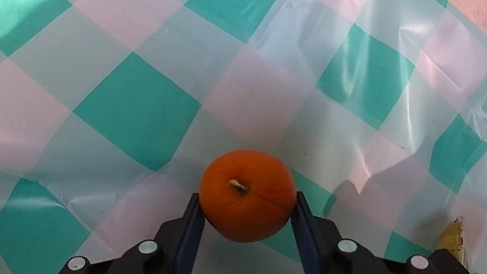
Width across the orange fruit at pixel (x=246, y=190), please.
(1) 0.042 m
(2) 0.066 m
1
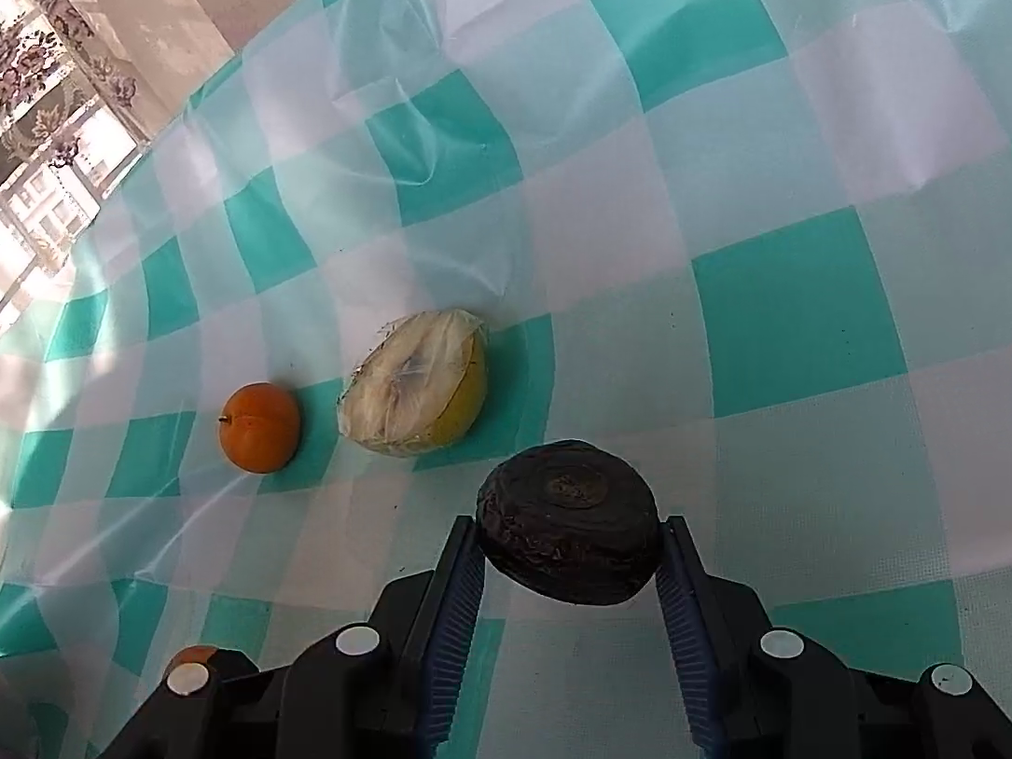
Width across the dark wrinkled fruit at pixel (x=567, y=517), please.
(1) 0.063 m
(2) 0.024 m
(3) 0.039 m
3
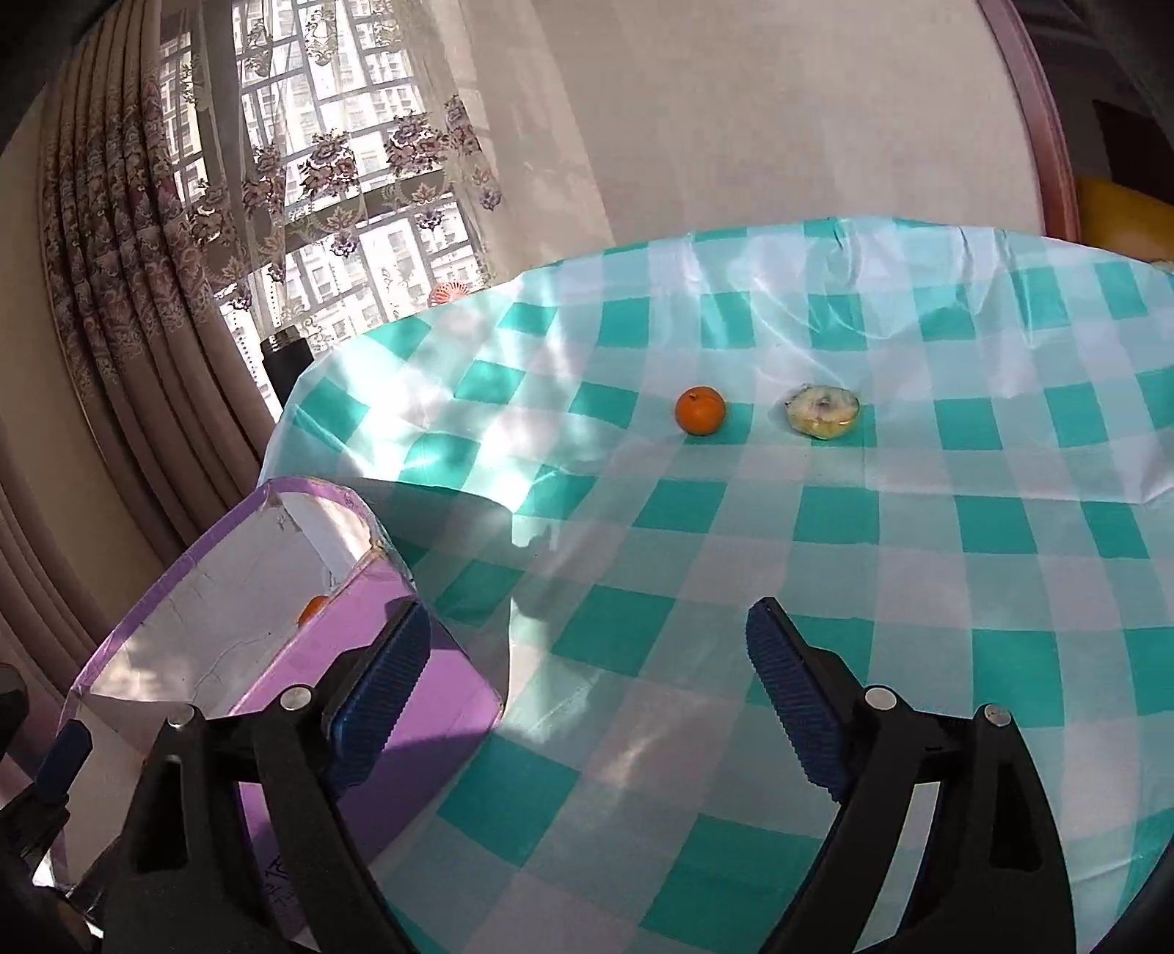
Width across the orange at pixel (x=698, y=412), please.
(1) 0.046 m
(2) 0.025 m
1
